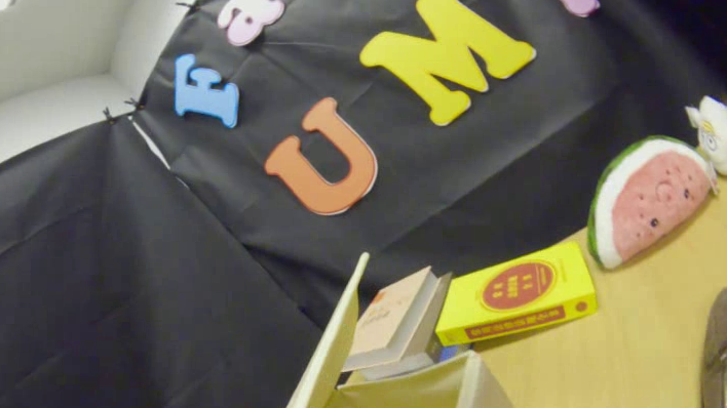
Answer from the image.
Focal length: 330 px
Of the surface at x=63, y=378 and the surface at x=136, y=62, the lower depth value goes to the surface at x=63, y=378.
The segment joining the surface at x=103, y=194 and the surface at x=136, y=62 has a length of 953 millimetres.
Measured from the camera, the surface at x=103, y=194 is 918 millimetres away.
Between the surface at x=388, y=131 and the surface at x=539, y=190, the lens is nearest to the surface at x=539, y=190.
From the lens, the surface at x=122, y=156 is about 1051 millimetres away.
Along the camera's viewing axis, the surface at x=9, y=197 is 655 millimetres out.
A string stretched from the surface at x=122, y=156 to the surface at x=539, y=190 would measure 1413 millimetres.
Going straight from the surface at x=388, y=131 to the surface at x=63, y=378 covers 1237 millimetres.
